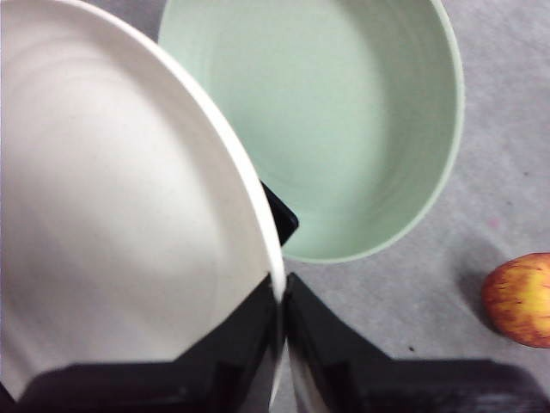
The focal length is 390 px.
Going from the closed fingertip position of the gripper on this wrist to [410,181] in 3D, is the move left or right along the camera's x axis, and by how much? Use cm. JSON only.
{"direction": "right", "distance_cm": 6.9}

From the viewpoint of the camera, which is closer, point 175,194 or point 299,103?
point 175,194

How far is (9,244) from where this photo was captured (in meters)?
0.18

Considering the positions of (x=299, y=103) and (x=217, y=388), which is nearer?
(x=217, y=388)

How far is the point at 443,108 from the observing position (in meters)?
0.18

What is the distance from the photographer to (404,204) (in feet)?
0.71

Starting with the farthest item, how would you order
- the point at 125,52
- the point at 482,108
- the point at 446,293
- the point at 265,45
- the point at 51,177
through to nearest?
the point at 482,108
the point at 446,293
the point at 265,45
the point at 51,177
the point at 125,52

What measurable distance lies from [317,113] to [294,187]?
0.06 m

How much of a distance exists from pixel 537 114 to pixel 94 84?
52.2cm

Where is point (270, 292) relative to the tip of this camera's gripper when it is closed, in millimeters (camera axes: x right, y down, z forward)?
(-4, -5, -10)

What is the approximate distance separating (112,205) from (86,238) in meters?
0.02

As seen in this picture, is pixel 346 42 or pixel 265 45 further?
pixel 265 45

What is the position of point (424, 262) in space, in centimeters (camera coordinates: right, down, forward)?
(12.8, 5.0, 34.9)

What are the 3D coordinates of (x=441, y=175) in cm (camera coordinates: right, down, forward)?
(7.8, -1.6, 19.2)

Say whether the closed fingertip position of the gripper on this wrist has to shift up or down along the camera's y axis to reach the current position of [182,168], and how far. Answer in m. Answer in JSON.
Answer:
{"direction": "up", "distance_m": 0.044}

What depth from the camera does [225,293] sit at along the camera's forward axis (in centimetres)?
14.5

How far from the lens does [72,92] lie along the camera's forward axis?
14.8cm

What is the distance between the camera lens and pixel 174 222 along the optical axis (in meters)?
0.15

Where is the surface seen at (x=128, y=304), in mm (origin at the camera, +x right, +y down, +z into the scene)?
(-65, 41, 166)

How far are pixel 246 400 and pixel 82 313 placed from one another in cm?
12.8

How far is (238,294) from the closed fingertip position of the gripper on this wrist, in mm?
25

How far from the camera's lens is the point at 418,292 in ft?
1.10

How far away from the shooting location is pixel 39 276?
7.07 inches

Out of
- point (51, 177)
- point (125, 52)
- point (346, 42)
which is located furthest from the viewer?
point (346, 42)

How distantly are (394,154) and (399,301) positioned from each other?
15.5 cm

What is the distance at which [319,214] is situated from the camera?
0.874ft

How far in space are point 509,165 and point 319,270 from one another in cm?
26.6
